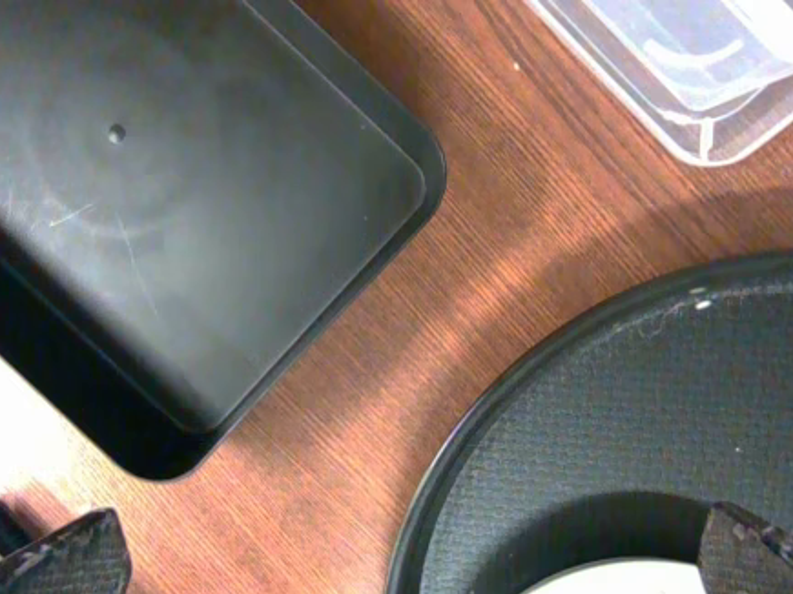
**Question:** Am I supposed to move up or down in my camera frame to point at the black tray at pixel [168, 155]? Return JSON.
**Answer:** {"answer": "up"}

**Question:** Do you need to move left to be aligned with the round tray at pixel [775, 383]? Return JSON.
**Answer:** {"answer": false}

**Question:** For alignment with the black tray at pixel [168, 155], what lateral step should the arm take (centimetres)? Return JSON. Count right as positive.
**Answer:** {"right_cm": -11}

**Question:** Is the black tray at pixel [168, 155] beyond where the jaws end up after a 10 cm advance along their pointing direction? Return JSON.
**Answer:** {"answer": true}

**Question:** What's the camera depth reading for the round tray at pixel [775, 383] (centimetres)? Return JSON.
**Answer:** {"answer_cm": 26}

